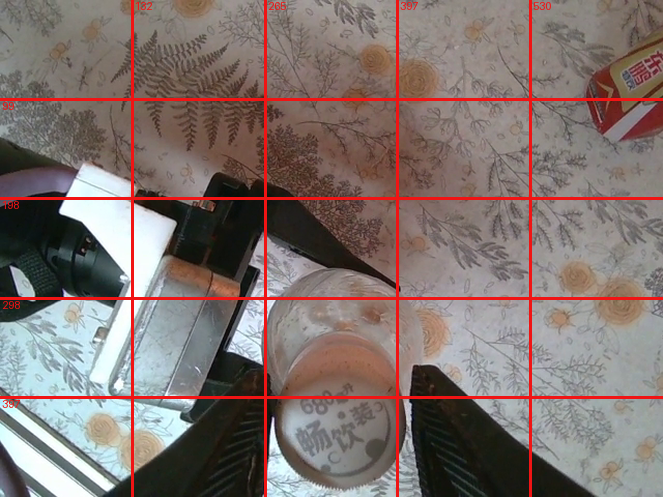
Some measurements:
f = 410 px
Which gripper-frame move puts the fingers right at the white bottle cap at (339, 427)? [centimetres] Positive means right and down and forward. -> [-0.1, 0.6, -0.7]
